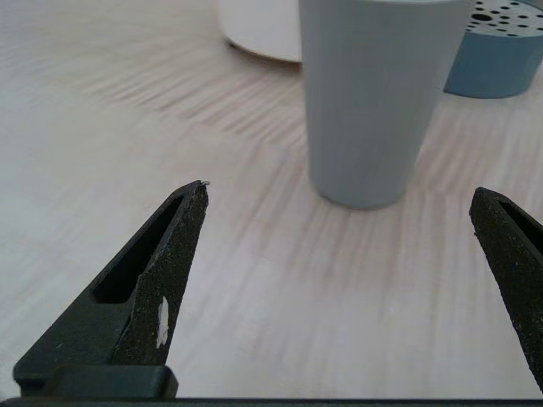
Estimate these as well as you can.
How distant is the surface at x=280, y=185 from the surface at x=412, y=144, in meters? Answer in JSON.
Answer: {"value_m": 0.086}
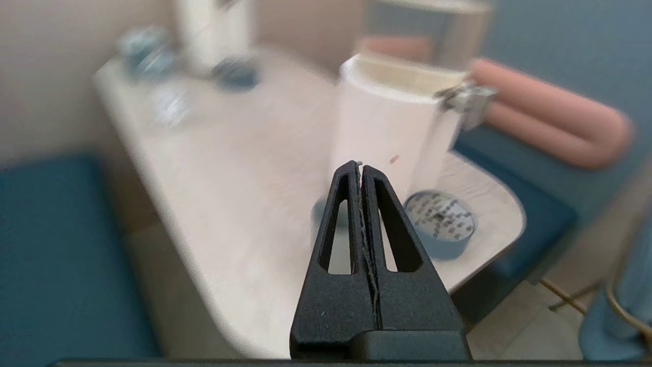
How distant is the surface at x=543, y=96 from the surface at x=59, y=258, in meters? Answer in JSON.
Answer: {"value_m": 1.565}
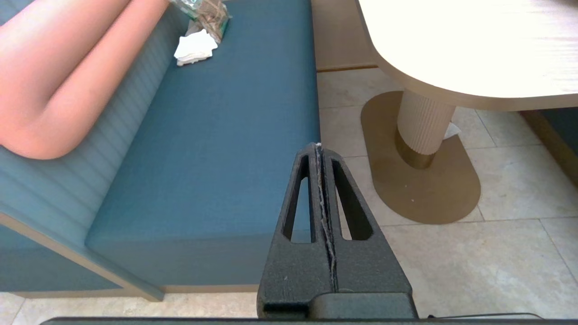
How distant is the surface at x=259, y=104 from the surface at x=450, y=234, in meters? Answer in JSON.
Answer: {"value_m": 0.767}
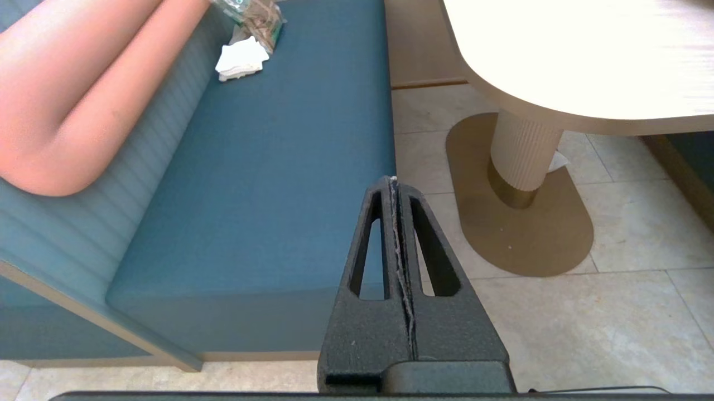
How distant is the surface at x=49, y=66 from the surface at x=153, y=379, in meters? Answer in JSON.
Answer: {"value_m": 0.777}
